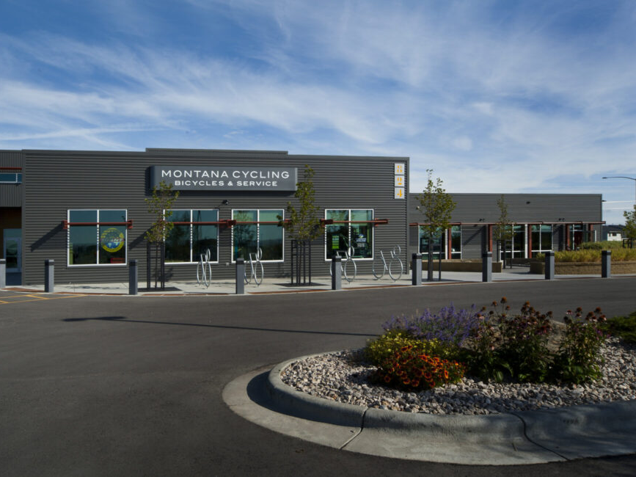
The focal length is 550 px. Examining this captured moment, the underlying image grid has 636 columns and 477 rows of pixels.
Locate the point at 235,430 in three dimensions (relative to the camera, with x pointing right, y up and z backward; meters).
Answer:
(-0.77, -1.78, -5.08)

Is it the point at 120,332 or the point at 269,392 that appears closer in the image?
the point at 269,392

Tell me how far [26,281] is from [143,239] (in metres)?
4.67

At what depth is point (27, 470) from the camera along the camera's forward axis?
13.6 ft

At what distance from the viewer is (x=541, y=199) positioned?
4288cm

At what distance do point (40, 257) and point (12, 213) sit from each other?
43.8ft

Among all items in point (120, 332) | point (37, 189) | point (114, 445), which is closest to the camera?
point (114, 445)

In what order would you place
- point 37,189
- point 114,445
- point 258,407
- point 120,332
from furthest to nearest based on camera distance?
point 37,189 > point 120,332 > point 258,407 > point 114,445

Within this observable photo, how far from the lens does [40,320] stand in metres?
12.0

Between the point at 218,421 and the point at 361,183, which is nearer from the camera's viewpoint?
the point at 218,421

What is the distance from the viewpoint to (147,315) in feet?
41.7

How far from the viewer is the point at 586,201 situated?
44.2 m

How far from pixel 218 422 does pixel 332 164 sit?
65.3ft

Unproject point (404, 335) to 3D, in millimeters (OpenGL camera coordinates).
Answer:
(1116, -1246, -7154)

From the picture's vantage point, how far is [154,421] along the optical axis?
5.31 meters

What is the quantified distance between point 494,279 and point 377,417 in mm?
19314

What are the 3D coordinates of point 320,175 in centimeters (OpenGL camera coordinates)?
(9, 280, -2433)

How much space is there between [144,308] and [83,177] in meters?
9.82

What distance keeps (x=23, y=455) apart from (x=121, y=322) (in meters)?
7.44

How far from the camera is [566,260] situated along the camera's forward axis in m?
26.4

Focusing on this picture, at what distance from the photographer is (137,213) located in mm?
22132

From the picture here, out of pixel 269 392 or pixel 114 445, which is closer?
pixel 114 445

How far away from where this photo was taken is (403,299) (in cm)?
1575
